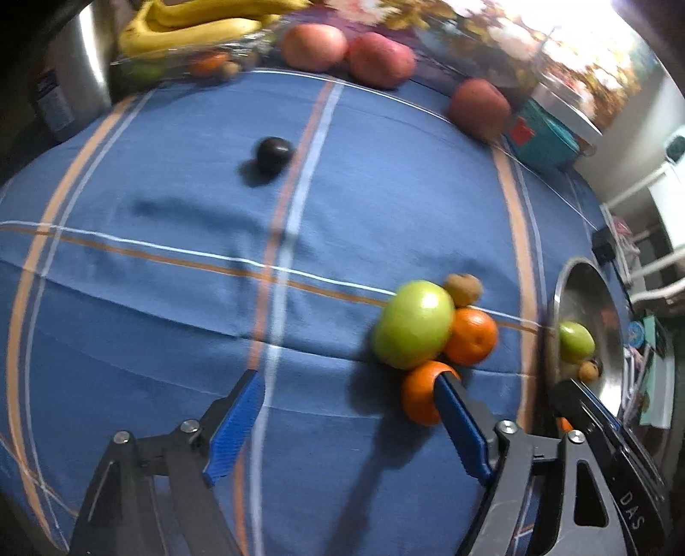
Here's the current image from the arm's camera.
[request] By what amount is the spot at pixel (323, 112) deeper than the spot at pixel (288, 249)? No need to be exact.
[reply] Looks like 4 cm.
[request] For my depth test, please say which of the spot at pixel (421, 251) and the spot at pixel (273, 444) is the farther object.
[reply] The spot at pixel (421, 251) is further.
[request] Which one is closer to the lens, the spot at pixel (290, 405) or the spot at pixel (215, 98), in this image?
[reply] Looks like the spot at pixel (290, 405).
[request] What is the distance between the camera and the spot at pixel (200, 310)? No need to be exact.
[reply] Its depth is about 13 cm.
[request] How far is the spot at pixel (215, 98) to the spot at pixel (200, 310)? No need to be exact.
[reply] About 20 cm, straight-line.
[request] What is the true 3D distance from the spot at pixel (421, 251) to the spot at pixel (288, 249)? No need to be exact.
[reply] That's roughly 9 cm.
